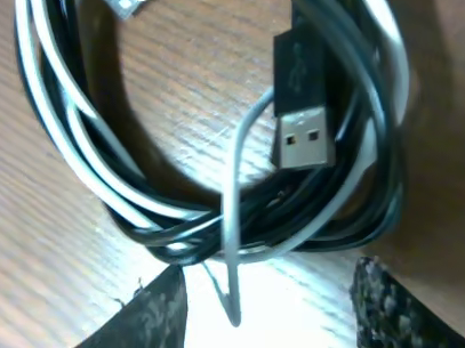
camera depth of the black USB plug at (304, 151): 0.09m.
longest side of the black USB plug at (304, 151): 0.04m.
